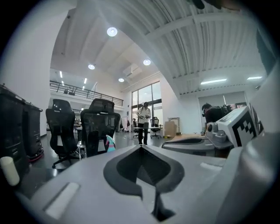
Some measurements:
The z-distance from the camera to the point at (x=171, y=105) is 411.7cm.
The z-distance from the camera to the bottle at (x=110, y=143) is 37.6cm.
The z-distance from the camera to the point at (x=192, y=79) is 226.3cm.
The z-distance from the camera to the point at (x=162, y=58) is 143.4cm.
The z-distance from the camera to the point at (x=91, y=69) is 401.6cm.
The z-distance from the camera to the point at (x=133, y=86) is 604.9cm.
